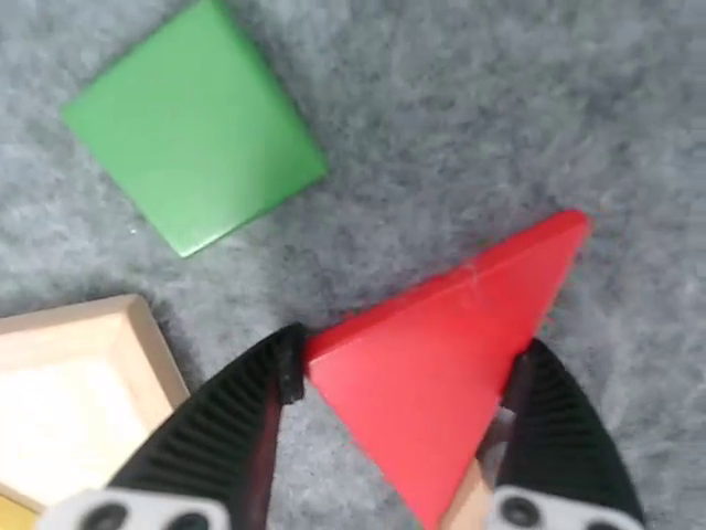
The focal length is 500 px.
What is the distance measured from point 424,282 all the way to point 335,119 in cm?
4.1

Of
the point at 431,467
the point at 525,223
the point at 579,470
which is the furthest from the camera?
the point at 431,467

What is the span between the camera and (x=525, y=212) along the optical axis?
0.11m

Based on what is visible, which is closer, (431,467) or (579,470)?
(579,470)

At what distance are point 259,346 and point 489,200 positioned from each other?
60mm

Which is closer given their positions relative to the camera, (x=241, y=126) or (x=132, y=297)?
(x=241, y=126)

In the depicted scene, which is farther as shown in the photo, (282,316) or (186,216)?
(282,316)

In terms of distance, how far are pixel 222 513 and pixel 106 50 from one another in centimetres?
8.5

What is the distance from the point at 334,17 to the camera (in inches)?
3.61

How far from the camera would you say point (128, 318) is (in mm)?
110

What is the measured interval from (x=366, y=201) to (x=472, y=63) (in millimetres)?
34

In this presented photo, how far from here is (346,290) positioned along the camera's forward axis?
0.379 feet

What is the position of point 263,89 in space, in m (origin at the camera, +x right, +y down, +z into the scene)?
(-0.018, -0.031, 0.088)

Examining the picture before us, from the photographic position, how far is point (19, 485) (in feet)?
0.47

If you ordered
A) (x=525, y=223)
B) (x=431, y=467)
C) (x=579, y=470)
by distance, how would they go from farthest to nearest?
(x=431, y=467)
(x=525, y=223)
(x=579, y=470)

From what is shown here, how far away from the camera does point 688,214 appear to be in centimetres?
10.6

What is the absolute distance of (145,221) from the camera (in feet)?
0.36

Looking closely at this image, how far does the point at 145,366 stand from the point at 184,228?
3.7 cm

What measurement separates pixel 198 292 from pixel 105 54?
52mm

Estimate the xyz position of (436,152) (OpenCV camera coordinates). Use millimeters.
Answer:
(15, -23, 102)

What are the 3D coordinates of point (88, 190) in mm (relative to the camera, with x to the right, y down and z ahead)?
(-59, -16, 107)

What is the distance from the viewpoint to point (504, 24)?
91 mm

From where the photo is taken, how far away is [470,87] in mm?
96
